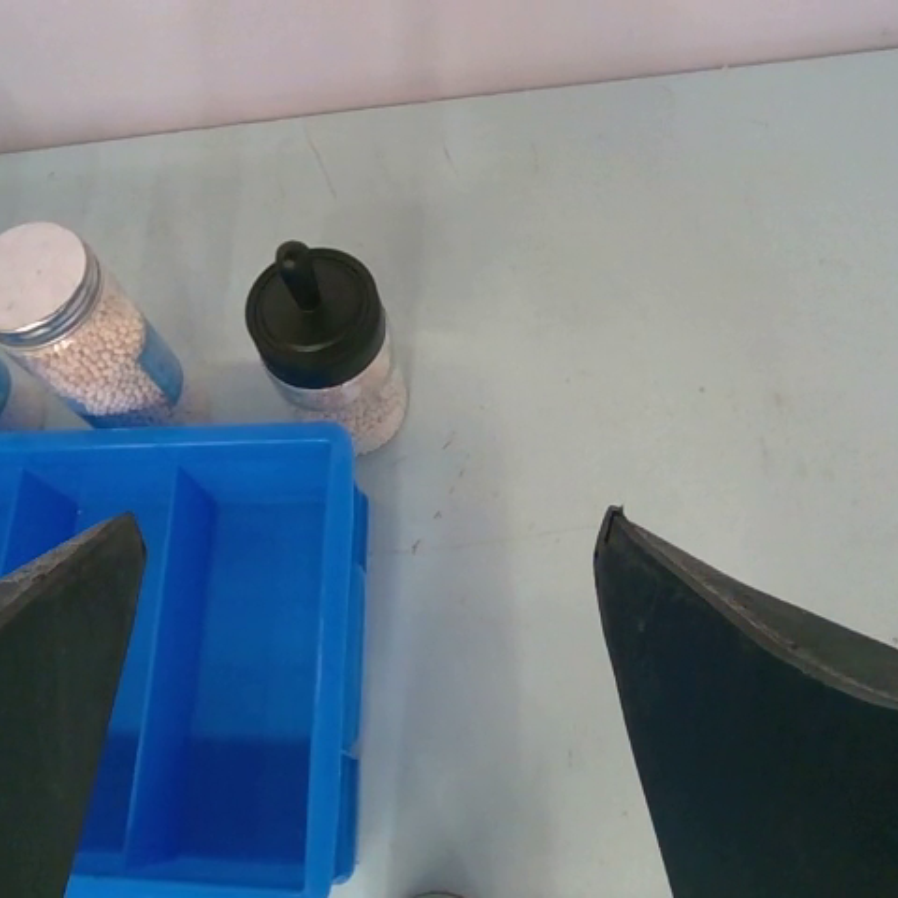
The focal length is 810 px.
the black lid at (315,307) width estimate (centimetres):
6.6
